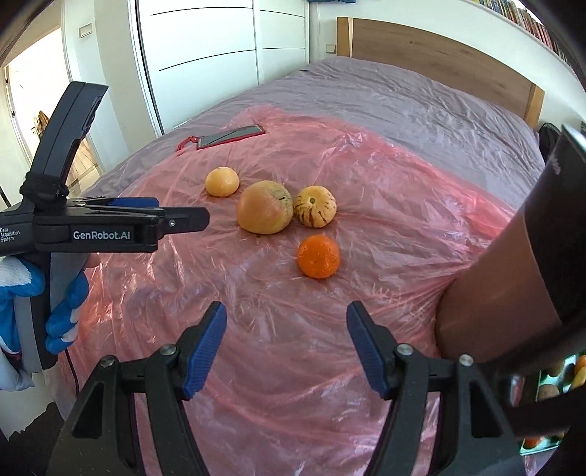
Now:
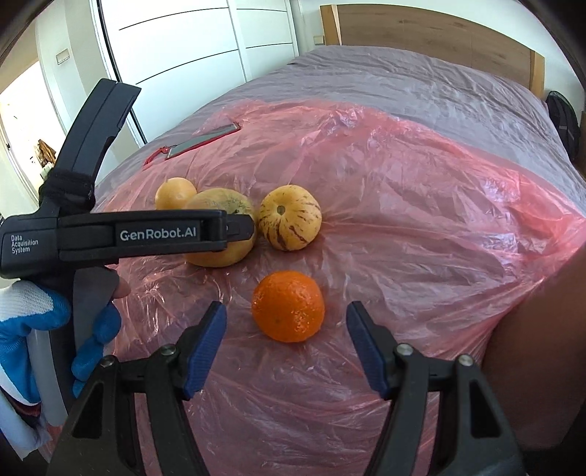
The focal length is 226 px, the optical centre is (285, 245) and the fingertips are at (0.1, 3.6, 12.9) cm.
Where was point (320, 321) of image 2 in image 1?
[336, 267]
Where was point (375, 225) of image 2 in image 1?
[369, 217]
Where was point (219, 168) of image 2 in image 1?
[258, 164]
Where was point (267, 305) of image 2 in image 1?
[309, 252]
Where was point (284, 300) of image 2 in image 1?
[320, 250]
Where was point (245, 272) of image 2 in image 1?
[285, 238]
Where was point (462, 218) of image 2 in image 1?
[426, 219]
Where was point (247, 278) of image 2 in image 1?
[286, 241]
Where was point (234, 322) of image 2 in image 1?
[281, 267]
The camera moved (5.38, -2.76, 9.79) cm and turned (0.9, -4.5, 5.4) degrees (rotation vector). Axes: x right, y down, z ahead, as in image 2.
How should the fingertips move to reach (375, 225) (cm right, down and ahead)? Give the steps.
In image 1: (369, 217)
Lens distortion: too large to triangulate
Depth by eye ≈ 17.0 cm
Right of the camera ≈ 7.2 cm
Down from the camera ≈ -1.6 cm
From the fingertips = (right, down, depth) - fingertips = (7.2, -1.6, 17.0) - (0.1, 3.6, 12.9) = (7.1, -5.2, 4.1) cm
Would closing now pinch that exact spot? no
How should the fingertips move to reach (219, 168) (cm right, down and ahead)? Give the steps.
In image 1: (258, 164)
Lens distortion: small
Without the rotation = (258, 164) rotated by (-0.9, 4.5, -5.4) degrees = (269, 171)
Parallax in x = 269 - 219 = 50 px
Pixels from centre = 269 - 285 = -16 px
Depth = (focal length × move right - pixels from centre × move ahead) / parallax = (226 × 5.38 - (-16) × 9.79) / 50 = (1215.88 - (-156.64)) / 50 = 1372.52 / 50 = 27.5 cm
Right of the camera ≈ -8.6 cm
Down from the camera ≈ -10.1 cm
From the fingertips = (right, down, depth) - fingertips = (-8.6, -10.1, 27.5) - (0.1, 3.6, 12.9) = (-8.7, -13.7, 14.6) cm
Would closing now pinch that exact spot? no
